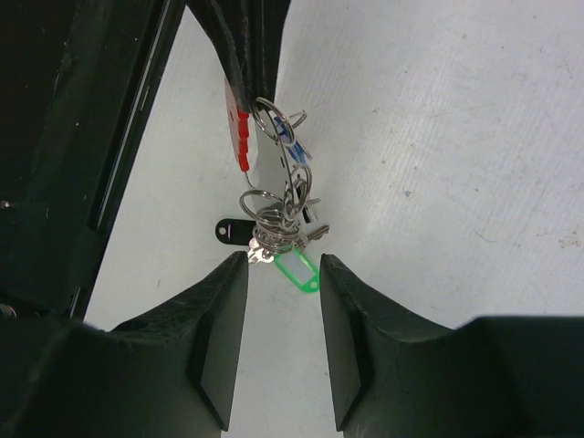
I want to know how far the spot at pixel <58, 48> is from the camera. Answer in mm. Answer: Roughly 302 millimeters.
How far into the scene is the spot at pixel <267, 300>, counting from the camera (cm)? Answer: Roughly 30.5 centimeters.
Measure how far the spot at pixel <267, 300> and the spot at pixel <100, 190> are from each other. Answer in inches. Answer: Roughly 6.9 inches.
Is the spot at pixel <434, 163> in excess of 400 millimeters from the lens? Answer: No.
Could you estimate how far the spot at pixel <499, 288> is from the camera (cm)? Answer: Roughly 28.1 centimeters.
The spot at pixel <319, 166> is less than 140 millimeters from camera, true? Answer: No.
